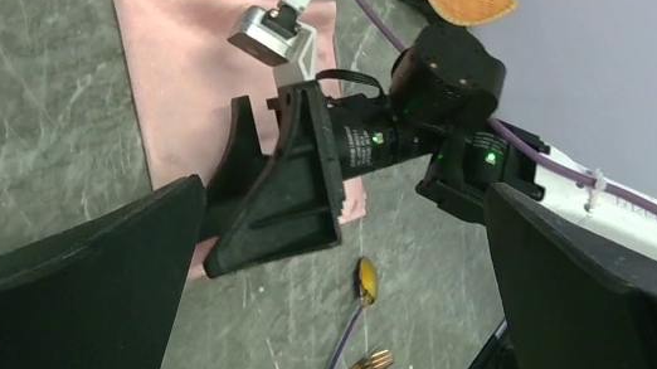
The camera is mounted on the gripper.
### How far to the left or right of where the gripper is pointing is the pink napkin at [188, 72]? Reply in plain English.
In the left-right direction, the pink napkin at [188, 72] is displaced from the claw by 14.6 cm left.

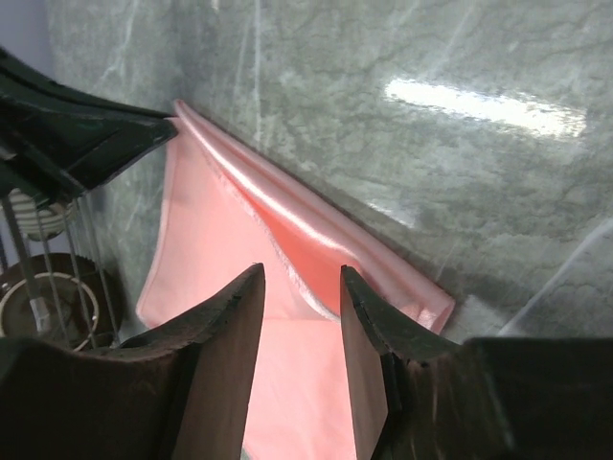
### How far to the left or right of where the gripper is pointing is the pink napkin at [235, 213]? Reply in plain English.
In the left-right direction, the pink napkin at [235, 213] is displaced from the claw by 5.0 cm left.

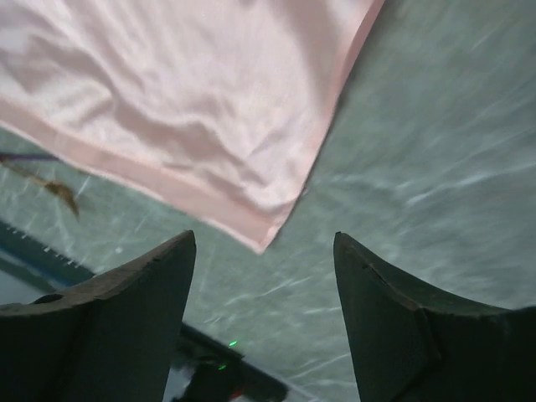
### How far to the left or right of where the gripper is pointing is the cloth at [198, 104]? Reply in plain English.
In the left-right direction, the cloth at [198, 104] is displaced from the claw by 6.0 cm left.

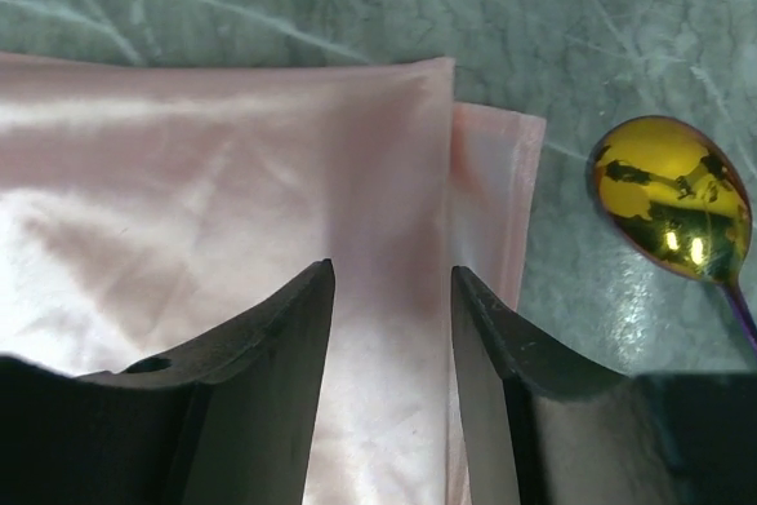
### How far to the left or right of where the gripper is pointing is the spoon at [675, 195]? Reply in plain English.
In the left-right direction, the spoon at [675, 195] is displaced from the claw by 8.5 cm right.

